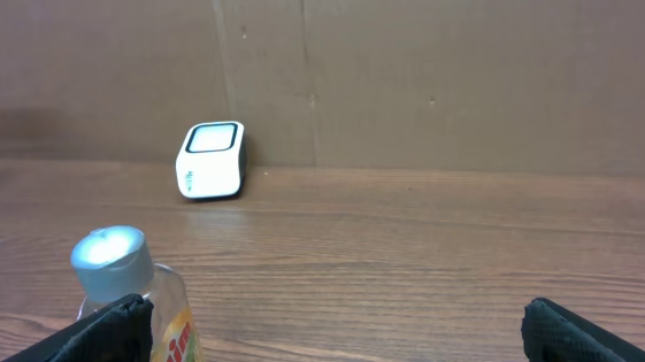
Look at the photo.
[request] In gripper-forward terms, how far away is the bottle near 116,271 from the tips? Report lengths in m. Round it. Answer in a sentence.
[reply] In the gripper's forward direction, the gap from the tips to the bottle near 116,271 measures 0.06 meters.
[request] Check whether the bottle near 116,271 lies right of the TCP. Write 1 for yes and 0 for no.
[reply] 0
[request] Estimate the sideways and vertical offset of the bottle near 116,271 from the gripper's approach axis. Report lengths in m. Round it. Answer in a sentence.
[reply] To center the bottle near 116,271 on the tool axis, the gripper moves 0.10 meters to the left and 0.04 meters down.
